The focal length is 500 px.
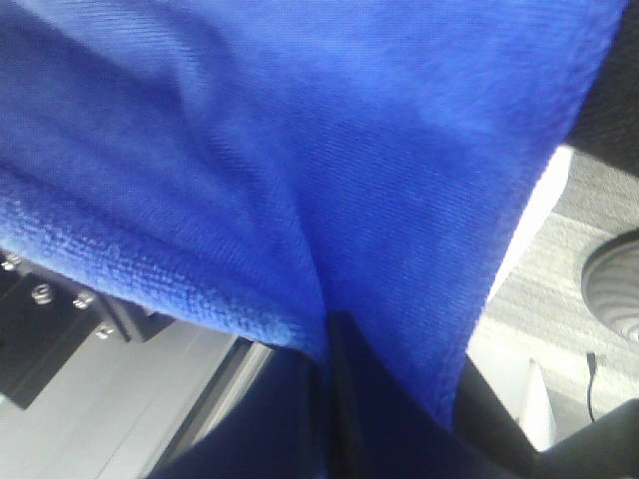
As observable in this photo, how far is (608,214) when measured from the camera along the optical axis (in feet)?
3.323

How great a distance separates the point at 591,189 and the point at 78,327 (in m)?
0.978

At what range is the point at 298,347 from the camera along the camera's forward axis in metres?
0.098

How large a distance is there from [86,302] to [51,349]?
0.096 ft

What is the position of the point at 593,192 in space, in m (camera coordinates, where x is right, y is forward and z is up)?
(0.537, 0.990, 0.059)

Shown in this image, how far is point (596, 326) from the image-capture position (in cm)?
129.8

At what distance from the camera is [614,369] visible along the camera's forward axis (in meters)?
1.407

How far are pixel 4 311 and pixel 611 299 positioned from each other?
3.919ft

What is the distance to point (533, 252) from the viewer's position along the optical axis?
118.7 cm

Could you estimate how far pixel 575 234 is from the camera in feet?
3.571

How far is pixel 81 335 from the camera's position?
0.284 metres

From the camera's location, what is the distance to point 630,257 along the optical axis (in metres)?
1.011

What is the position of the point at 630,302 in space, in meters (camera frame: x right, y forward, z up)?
(0.681, 1.107, -0.177)

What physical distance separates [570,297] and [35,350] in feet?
4.146

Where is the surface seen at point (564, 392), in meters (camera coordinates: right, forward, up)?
(0.777, 1.602, -0.542)

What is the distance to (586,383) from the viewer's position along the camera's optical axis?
1.513 meters
